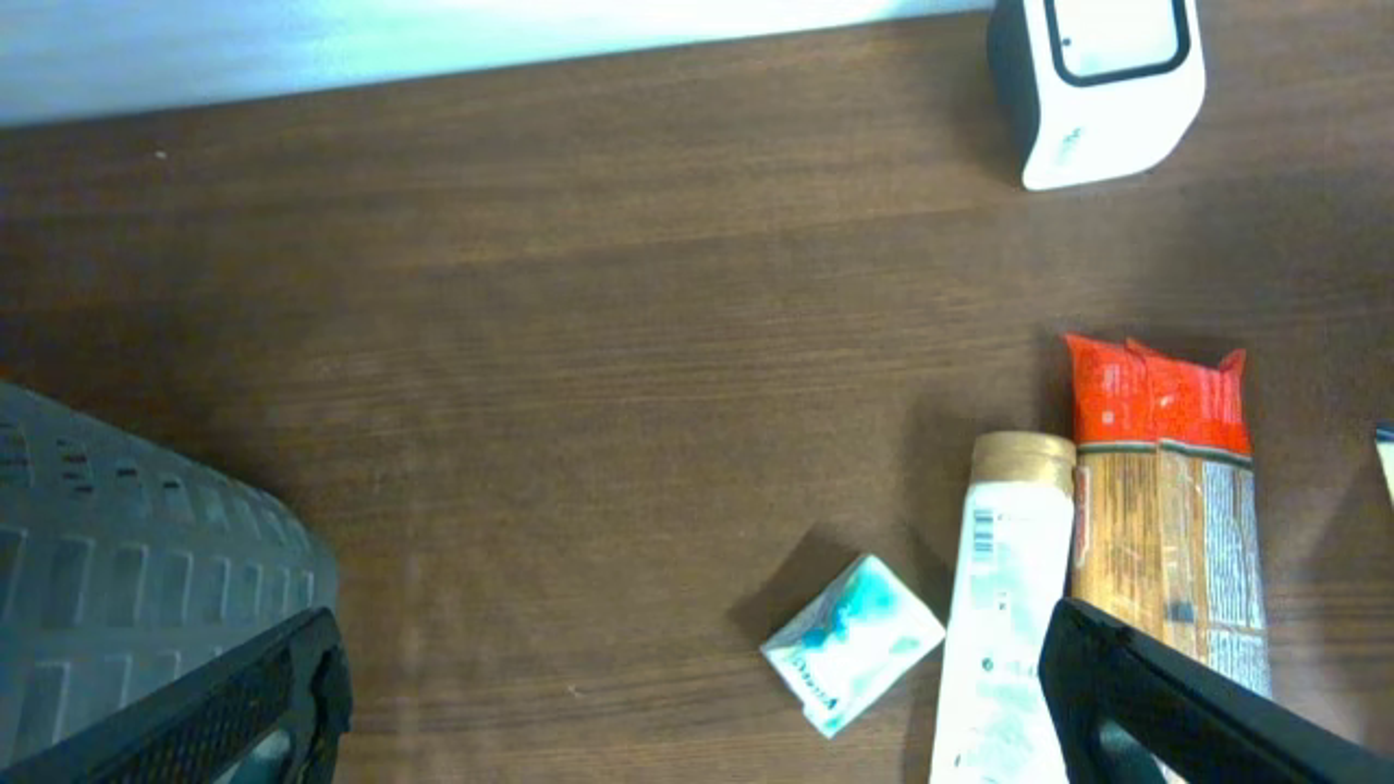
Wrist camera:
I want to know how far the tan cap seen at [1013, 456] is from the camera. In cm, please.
34.8 centimetres.
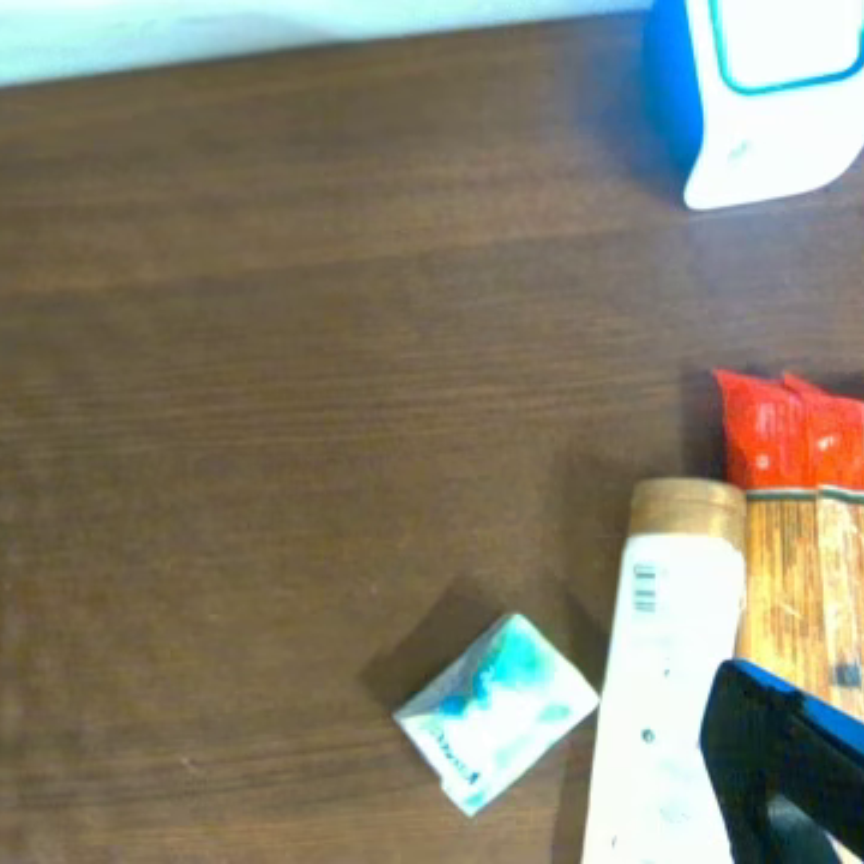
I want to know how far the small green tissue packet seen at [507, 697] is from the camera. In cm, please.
33.5 centimetres.
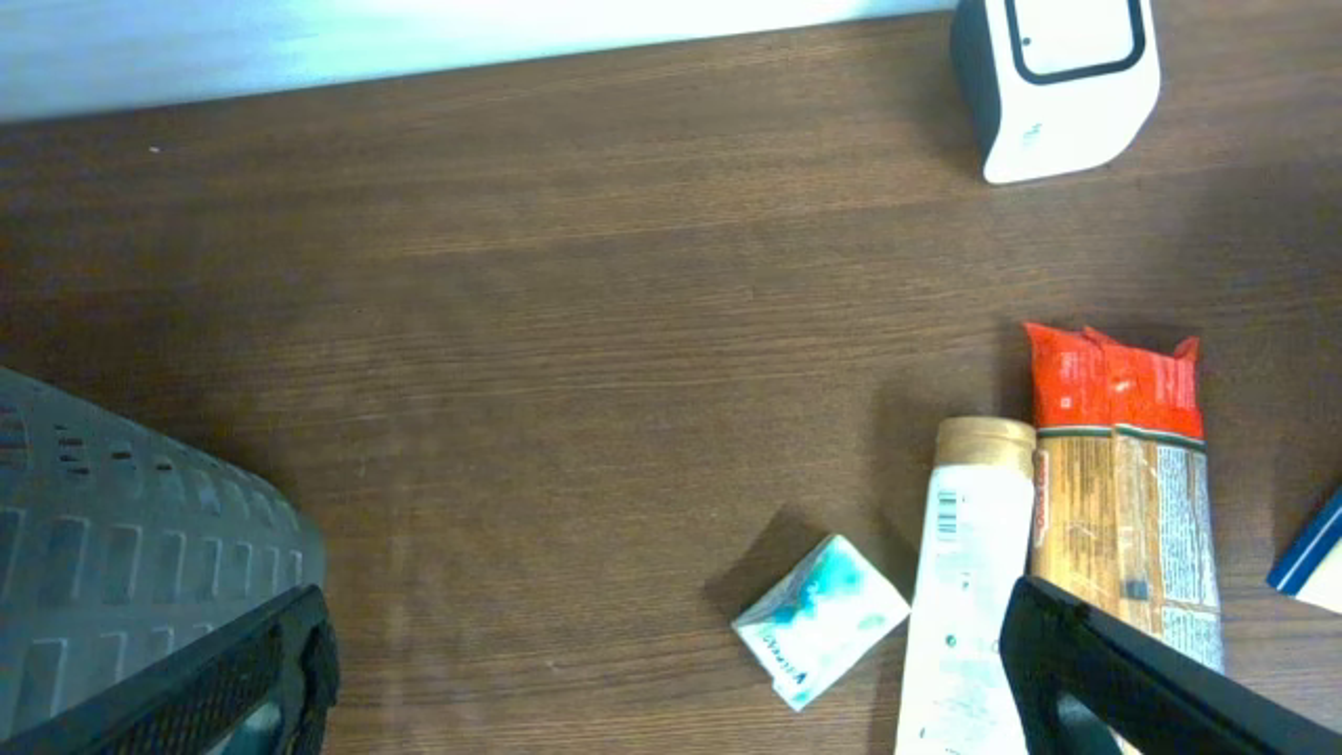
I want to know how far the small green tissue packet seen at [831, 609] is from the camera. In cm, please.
33.6 centimetres.
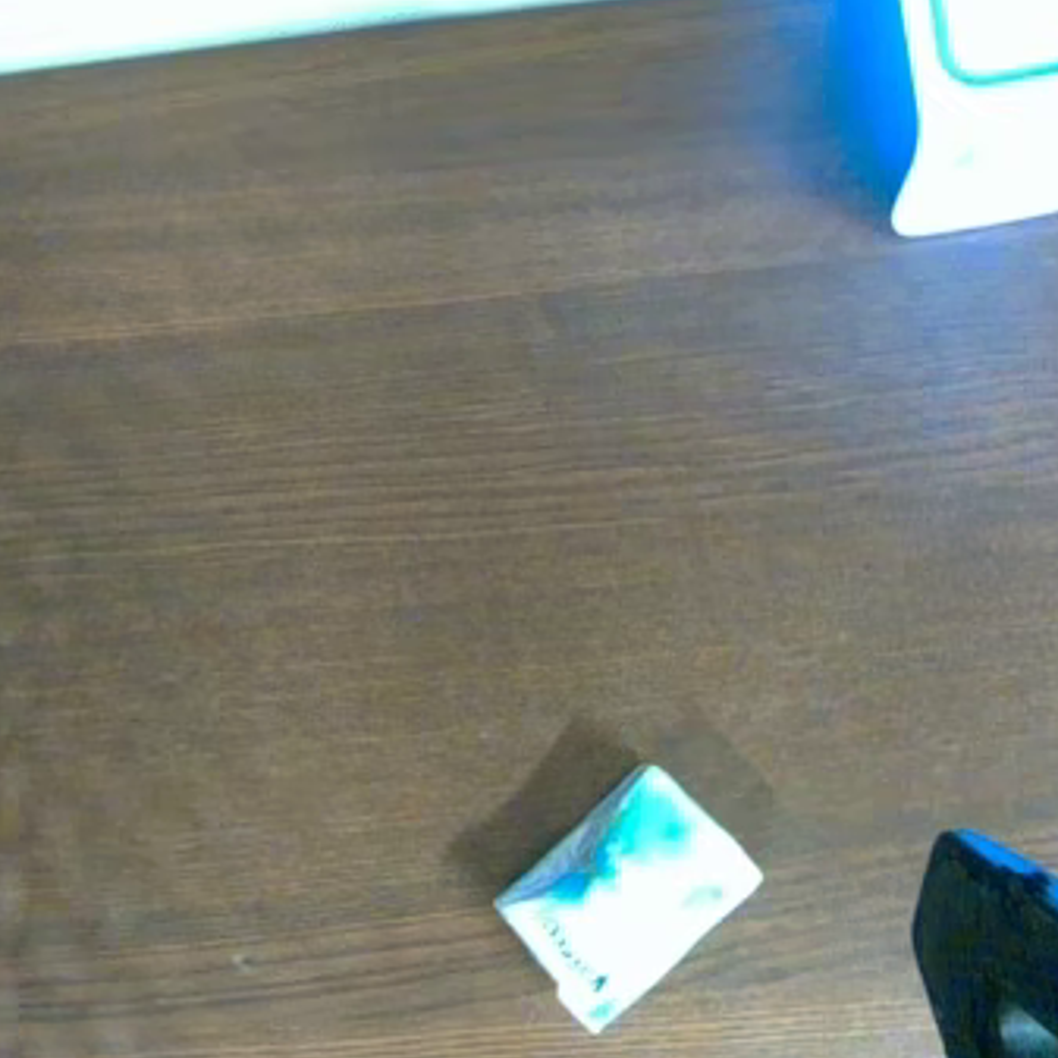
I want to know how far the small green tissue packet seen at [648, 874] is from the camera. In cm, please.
33.5 centimetres.
